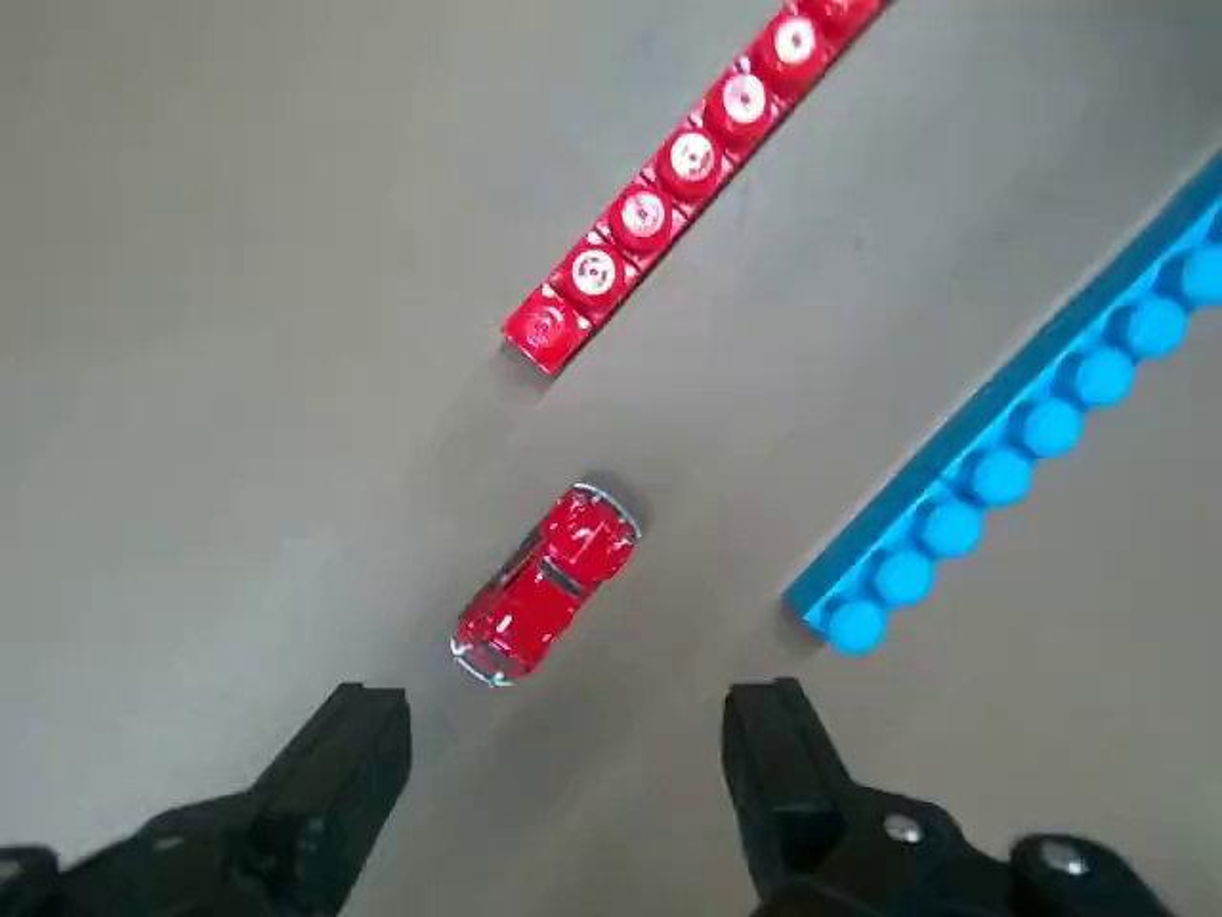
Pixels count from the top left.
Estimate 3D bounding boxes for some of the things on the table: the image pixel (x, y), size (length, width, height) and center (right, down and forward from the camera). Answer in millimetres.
- red toy car: [510, 625]; [115, 44, 36]; [-35, 64, 373] mm

